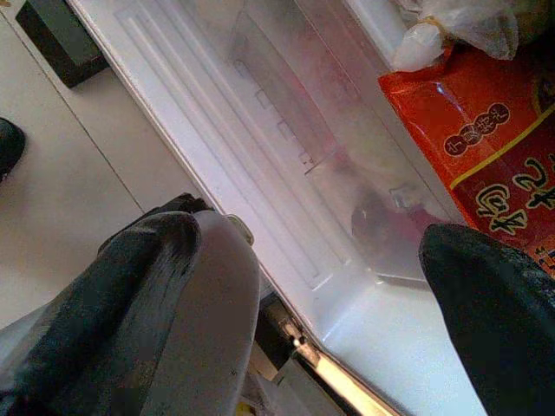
Is the point at (53, 109) less than 100 centimeters out from the lens? Answer yes or no.
Yes

how about the point at (310, 286), is it farther than 20 centimeters from the camera
Answer yes or no.
Yes

Which of these is closer to the viewer: the point at (359, 321) or the point at (17, 48)?
The point at (359, 321)

How far is the point at (456, 132) from where the picture was taken, in centimeters?
22 centimeters

